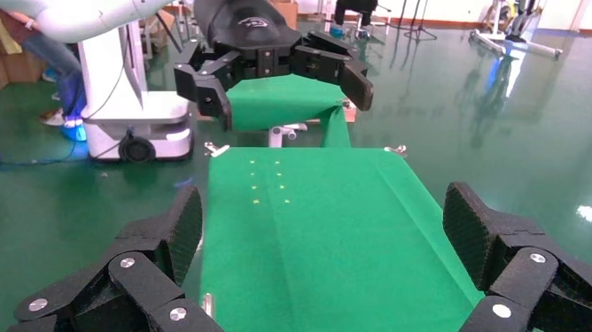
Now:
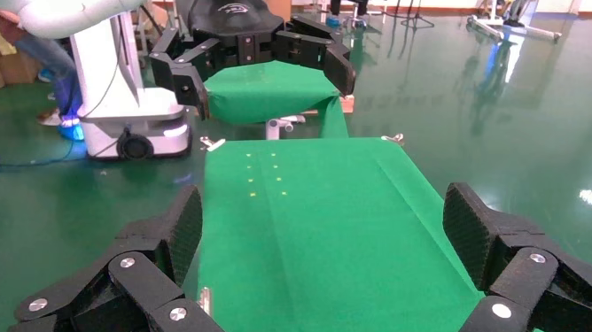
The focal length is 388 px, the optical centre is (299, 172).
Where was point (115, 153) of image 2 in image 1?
[117, 155]
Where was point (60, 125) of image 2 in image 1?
[63, 125]
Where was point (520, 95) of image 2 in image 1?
[521, 109]
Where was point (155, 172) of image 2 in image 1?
[156, 174]
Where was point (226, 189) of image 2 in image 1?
[229, 195]
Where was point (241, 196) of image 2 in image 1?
[244, 202]
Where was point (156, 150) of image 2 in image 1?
[158, 154]
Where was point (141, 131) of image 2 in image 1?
[143, 134]
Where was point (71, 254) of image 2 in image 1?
[70, 254]
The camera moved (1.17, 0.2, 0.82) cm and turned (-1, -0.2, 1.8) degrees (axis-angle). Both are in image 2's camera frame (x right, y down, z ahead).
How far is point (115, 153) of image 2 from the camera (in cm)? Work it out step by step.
Match in image 1: (117, 155)
Lens distortion: small
Without the rotation = (117, 155) rotated by (1, 0.2, -1.8) degrees = (118, 154)
Disparity in x = 118 - 115 = 3 px, too small to triangulate
Depth ≈ 210.5 cm
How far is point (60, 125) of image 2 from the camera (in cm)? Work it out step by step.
Match in image 1: (63, 125)
Lens distortion: small
Without the rotation = (63, 125) rotated by (1, 0.2, -1.8) degrees = (63, 126)
Disparity in x = 63 - 60 = 3 px, too small to triangulate
Depth ≈ 234.7 cm
